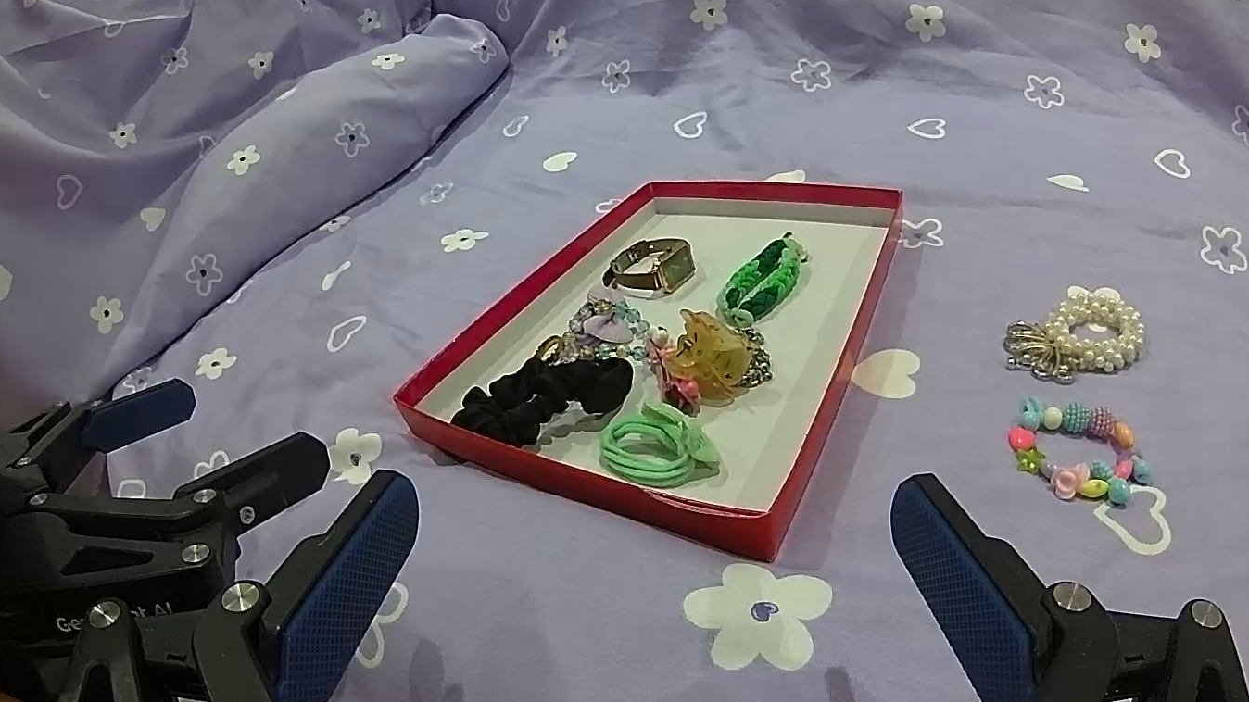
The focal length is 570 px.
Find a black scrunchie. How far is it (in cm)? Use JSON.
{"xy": [537, 392], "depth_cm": 27.8}
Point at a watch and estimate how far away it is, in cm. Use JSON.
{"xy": [672, 270], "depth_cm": 37.1}
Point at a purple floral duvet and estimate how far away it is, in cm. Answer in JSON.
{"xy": [265, 149], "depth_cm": 54.3}
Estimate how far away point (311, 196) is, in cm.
57.9
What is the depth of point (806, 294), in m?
0.336
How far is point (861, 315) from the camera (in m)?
0.265
